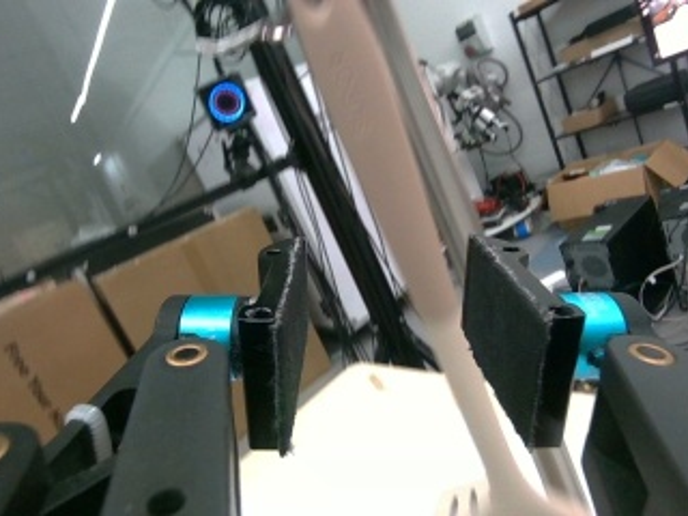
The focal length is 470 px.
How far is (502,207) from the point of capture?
2939mm

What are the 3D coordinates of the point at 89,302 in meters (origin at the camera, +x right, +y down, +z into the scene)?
(-0.958, 0.165, 1.736)

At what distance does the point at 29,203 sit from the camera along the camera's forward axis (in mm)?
2387

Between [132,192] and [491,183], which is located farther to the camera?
[491,183]

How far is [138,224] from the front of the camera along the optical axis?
1192 mm

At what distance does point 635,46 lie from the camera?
2.55 metres

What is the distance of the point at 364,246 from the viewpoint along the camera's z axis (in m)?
1.53

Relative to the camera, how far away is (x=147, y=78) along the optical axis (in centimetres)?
275.2

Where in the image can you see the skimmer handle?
[390,194]

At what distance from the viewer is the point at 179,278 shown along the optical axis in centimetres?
192.4

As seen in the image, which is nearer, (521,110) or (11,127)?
(11,127)

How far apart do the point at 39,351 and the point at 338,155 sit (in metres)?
1.26

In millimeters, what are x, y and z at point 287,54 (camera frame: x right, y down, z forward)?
(-174, -621, 1417)

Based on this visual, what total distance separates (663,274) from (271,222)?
5.402 ft

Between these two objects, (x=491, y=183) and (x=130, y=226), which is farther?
(x=491, y=183)

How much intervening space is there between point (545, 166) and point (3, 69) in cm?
322.9

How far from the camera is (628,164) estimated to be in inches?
91.36

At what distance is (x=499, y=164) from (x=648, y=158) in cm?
114.3
